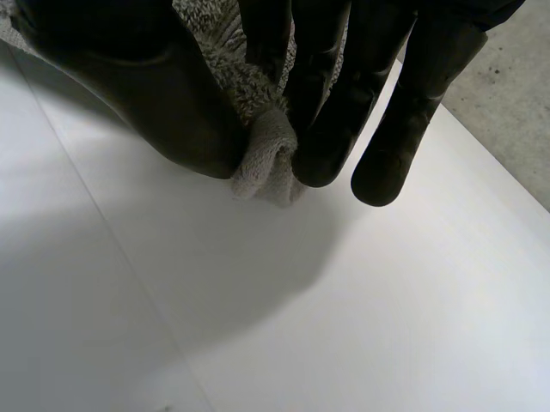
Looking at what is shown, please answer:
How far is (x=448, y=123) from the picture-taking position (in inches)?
18.48

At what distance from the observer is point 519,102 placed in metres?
0.464

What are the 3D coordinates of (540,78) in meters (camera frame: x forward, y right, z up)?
(0.445, 0.356, 0.166)

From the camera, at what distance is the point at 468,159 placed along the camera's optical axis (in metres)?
0.414

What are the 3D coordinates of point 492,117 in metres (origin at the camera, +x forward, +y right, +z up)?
(0.487, 0.321, 0.125)

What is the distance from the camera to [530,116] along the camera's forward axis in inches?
18.12

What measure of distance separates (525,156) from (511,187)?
0.075 meters

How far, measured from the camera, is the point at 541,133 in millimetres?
456

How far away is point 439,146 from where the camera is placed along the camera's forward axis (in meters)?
0.382

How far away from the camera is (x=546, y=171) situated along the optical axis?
462 millimetres

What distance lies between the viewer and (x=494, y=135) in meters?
0.491

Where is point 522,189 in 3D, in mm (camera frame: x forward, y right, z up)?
(470, 352, 20)

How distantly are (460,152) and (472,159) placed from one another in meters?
0.024

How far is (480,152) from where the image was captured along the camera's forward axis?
0.471 meters
